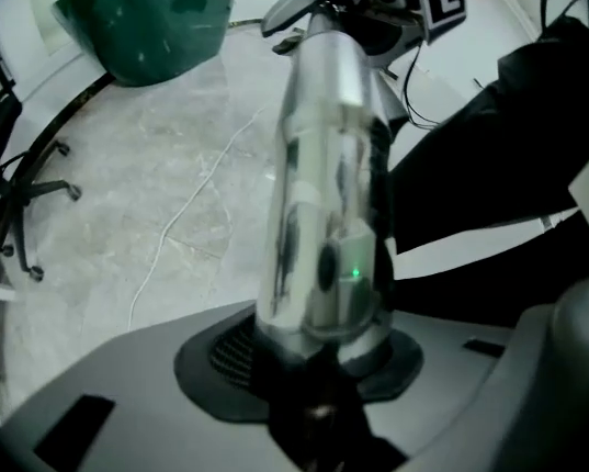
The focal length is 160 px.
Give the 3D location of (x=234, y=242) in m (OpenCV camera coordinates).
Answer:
(-0.187, 0.021, 0.500)

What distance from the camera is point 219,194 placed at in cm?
52.7

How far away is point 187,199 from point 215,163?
0.583 feet

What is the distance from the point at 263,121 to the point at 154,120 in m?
0.541

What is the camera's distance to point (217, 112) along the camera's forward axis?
630 mm

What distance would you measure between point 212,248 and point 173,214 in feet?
0.576

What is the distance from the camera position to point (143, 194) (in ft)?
1.464

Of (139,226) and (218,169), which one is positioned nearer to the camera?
(139,226)

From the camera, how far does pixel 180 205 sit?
1.569ft

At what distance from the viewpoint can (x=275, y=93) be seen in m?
0.786

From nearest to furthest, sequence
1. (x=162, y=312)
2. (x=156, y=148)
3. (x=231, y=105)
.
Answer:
(x=162, y=312)
(x=156, y=148)
(x=231, y=105)

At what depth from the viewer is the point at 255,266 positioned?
504 mm

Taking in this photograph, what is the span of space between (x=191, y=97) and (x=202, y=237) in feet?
2.615

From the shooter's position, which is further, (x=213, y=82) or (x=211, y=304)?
(x=213, y=82)

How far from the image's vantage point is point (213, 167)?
0.548 meters

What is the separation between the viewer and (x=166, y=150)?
1.676 feet

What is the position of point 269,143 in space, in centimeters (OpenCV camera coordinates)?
(-11.1, -40.2, 65.1)
